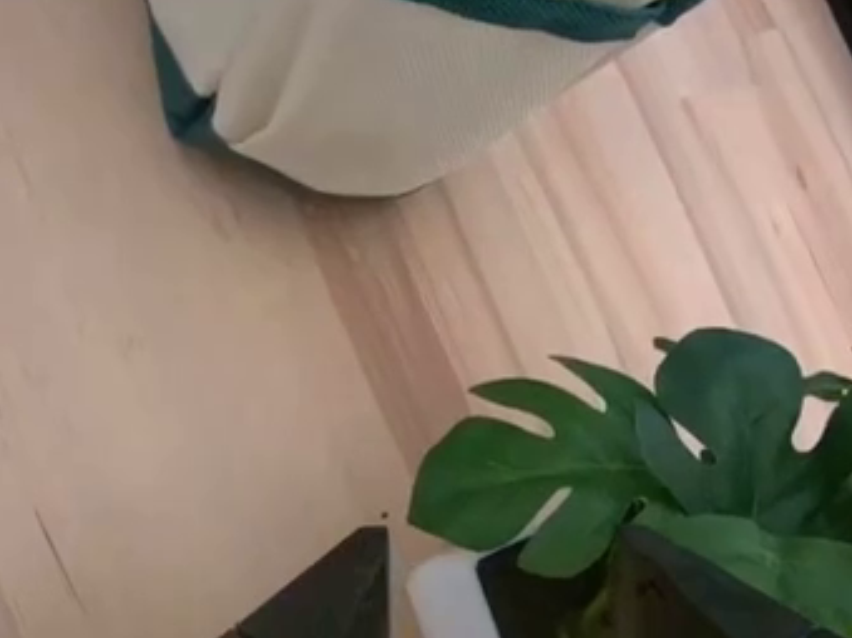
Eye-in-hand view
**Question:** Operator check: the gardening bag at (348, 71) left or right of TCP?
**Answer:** left

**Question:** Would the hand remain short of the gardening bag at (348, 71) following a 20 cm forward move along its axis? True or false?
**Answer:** false

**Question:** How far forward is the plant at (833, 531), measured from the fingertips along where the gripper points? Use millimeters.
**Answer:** 33 mm

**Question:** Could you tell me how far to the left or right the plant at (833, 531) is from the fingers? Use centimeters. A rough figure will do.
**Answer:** right by 6 cm

